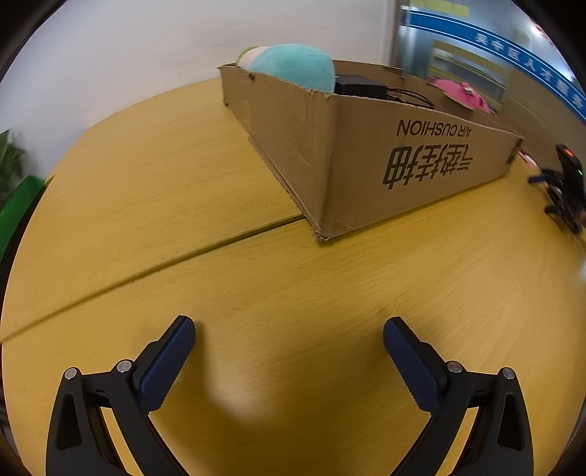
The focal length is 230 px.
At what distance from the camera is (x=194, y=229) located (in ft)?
0.476

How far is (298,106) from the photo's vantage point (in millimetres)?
95

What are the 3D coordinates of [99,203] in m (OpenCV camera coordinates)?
(-0.202, -0.052, 0.170)

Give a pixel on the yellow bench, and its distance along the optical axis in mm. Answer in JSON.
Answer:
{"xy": [154, 205], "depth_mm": 162}

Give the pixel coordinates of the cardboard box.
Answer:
(366, 154)

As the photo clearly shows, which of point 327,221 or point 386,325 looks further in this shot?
point 327,221

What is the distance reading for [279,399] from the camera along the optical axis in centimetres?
8.6

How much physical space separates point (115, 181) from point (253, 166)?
16.7 cm

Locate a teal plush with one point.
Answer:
(293, 66)

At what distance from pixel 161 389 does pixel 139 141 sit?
34.3 centimetres

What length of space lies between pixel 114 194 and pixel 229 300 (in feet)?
0.600

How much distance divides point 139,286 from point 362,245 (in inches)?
5.67

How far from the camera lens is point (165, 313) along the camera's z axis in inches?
4.30

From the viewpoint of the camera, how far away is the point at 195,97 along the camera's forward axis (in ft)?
1.282

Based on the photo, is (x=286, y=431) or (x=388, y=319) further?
(x=388, y=319)

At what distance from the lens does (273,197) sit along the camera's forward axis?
0.164 metres

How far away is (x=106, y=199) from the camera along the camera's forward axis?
172mm

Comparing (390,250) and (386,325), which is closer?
(386,325)

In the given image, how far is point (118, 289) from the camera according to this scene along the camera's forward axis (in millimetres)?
115

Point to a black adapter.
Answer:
(361,88)

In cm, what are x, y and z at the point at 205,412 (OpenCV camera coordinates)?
(-4.0, 7.5, 8.0)
